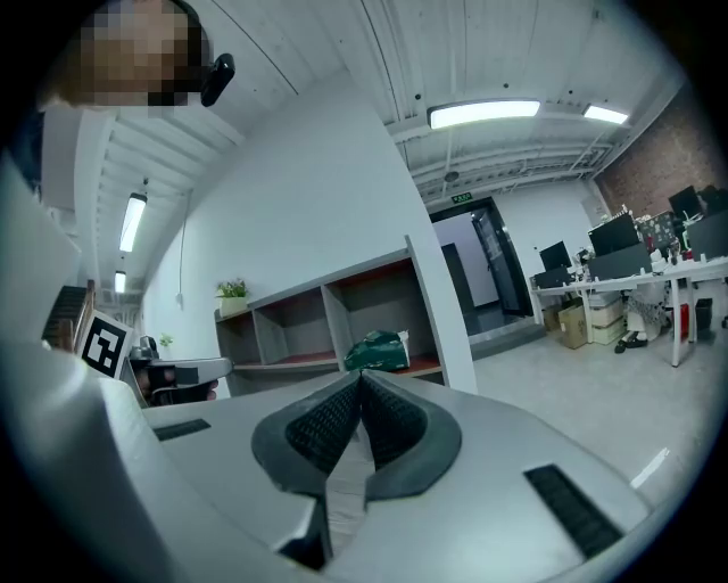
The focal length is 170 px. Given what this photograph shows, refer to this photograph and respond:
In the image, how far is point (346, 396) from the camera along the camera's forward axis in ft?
0.287

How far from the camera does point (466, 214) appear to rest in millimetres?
3476

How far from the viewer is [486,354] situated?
232.8 centimetres

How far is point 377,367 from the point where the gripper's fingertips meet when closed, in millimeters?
337

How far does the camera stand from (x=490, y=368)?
1.918 metres

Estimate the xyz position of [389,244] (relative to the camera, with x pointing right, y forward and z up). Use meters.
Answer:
(0.081, 0.549, 0.143)

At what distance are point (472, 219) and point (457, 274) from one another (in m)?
1.348

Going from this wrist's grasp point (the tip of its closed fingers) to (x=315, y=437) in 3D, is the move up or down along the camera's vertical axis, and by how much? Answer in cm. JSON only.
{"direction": "down", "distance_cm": 1.7}

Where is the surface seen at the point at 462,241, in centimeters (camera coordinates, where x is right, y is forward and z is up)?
(220.6, 351.4, 103.5)

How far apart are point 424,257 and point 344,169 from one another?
0.501 metres

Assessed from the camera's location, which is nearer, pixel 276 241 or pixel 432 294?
pixel 432 294

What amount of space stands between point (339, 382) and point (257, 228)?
3.035 ft

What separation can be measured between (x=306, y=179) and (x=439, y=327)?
813mm

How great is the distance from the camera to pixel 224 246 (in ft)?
2.813

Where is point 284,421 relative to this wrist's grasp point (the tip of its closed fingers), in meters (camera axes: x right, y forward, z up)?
(-0.024, -0.054, 0.001)

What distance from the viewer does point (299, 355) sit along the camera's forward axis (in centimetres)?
60.3

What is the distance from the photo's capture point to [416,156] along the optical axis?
1820 millimetres

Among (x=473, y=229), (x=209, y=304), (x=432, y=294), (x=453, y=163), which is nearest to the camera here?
(x=432, y=294)

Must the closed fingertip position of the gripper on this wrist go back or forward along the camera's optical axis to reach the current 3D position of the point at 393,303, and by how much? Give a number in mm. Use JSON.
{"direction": "forward", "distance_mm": 425}

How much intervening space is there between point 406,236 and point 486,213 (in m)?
3.852

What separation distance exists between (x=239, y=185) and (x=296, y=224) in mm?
711

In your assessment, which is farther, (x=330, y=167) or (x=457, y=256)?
(x=457, y=256)

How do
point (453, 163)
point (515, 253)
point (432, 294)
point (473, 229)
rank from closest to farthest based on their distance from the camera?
point (432, 294), point (453, 163), point (515, 253), point (473, 229)

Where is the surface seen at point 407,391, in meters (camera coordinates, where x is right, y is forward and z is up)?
(0.021, 0.076, -0.051)

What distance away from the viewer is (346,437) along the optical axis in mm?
85

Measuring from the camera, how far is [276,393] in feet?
0.240

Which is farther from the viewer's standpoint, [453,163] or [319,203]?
[453,163]
